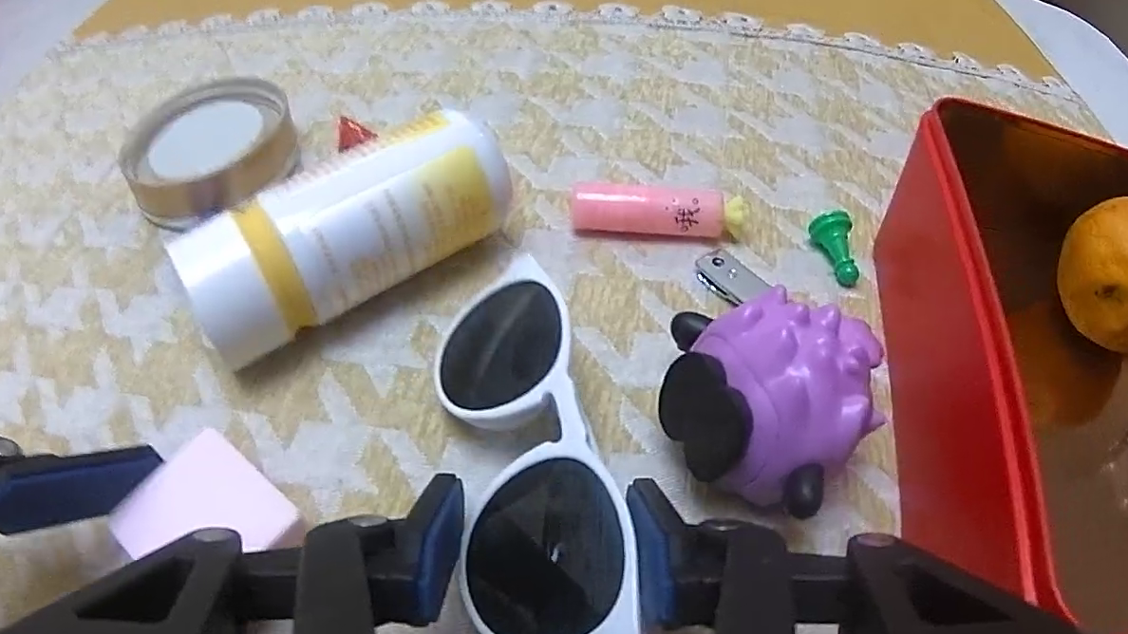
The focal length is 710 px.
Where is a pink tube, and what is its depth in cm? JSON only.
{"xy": [601, 208], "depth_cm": 24.0}
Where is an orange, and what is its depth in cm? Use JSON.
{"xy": [1123, 264], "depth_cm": 17.1}
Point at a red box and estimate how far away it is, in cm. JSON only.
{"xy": [976, 499], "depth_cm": 13.3}
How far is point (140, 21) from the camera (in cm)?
39.6
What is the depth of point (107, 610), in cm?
6.6
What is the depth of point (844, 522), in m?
0.176
